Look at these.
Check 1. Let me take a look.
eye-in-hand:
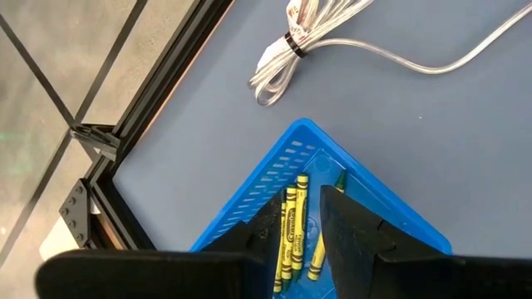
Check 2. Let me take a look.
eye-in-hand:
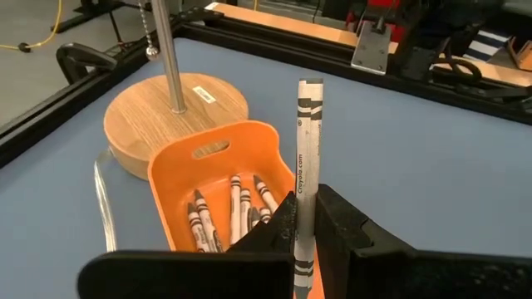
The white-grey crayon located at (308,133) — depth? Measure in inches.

~3.6 inches

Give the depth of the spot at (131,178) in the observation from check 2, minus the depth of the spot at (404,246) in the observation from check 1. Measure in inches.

7.4 inches

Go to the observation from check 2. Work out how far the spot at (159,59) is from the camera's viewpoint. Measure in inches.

~15.2 inches

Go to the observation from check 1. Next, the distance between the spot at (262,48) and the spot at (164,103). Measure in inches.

~4.8 inches

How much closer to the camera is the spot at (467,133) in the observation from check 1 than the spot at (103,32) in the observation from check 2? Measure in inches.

76.5 inches

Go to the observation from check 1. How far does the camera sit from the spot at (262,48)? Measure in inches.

~9.4 inches

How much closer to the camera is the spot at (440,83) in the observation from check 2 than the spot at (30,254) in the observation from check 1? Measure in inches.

57.5 inches

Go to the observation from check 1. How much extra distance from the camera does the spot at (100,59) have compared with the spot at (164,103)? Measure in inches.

~47.2 inches

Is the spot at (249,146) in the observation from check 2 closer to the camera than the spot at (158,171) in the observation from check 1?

yes

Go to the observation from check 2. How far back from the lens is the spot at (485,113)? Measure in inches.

~14.3 inches

